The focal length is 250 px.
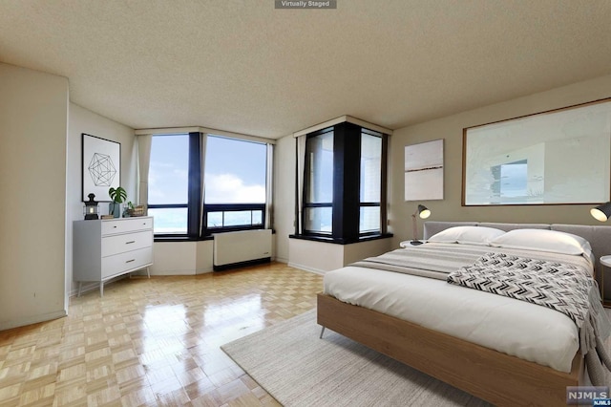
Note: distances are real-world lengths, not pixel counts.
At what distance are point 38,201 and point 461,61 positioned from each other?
172 inches

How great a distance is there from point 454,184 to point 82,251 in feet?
17.2

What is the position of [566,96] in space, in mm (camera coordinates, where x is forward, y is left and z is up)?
(2945, -3027, 1245)

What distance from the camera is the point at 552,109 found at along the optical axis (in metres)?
3.03

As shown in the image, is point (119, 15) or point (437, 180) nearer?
point (119, 15)

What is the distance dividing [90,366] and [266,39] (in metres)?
2.81

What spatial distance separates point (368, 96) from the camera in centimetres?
324

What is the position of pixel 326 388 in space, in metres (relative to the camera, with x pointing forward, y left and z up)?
(1.58, -0.13, -1.15)

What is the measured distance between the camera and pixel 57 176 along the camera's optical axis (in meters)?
2.63

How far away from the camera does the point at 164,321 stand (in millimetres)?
2533

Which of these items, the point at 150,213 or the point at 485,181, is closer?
the point at 485,181

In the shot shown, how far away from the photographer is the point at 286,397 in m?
1.50

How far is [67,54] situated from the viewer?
229cm

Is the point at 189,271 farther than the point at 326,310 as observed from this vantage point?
Yes

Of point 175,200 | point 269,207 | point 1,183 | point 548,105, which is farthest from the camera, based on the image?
point 269,207

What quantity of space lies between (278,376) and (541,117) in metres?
4.04

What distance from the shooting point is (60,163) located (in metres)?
2.64

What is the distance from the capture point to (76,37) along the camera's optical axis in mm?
2059

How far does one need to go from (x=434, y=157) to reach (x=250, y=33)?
3.26 m

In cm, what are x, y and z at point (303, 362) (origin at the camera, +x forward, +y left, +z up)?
(185, 2, -116)

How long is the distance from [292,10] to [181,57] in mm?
1188

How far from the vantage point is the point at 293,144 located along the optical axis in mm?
5008

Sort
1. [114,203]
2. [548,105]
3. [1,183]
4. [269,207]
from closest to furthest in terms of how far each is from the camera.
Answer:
1. [1,183]
2. [548,105]
3. [114,203]
4. [269,207]
